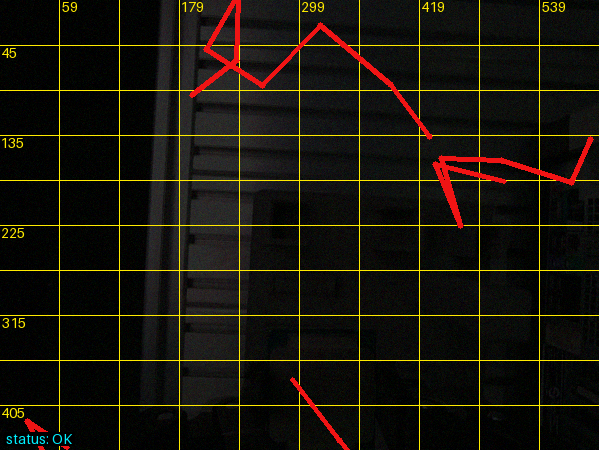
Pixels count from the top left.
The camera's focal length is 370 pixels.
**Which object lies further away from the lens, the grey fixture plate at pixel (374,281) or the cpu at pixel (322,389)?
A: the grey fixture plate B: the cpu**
A

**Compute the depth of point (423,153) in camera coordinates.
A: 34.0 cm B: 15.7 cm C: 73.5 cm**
A

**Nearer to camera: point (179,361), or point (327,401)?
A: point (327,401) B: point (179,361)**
A

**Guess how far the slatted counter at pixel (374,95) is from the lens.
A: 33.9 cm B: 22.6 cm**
A

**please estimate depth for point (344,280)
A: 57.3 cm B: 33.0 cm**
B

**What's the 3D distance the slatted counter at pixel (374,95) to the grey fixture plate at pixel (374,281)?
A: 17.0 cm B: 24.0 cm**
A

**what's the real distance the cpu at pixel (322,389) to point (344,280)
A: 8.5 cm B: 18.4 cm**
B

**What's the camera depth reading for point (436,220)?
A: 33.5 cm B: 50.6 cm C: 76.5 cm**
A

